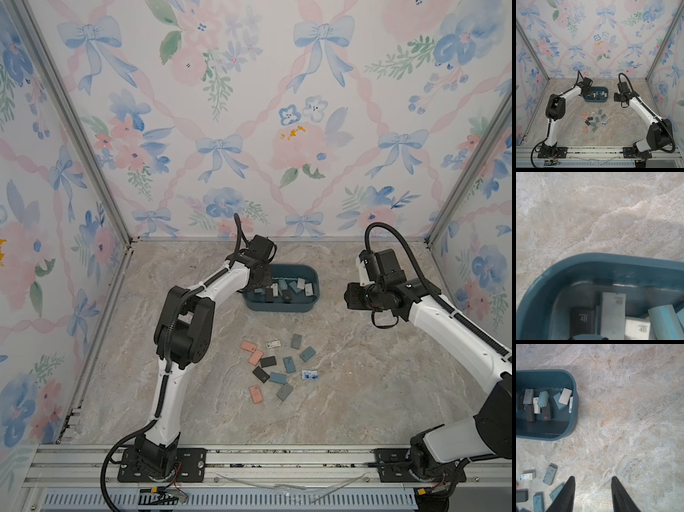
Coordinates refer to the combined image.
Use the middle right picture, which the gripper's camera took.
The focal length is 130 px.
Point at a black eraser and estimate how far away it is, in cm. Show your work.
Location: (583, 321)
Edge pixels: (570, 322), (594, 322)
Span in pixels = 594 − 570 = 24 px
True span ≈ 2.5 cm
Distance = focal length × true span ÷ span in pixels = 130 × 2.5 ÷ 24 = 13.5 cm
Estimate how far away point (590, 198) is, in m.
0.16
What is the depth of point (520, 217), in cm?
14.4
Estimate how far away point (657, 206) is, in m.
0.17
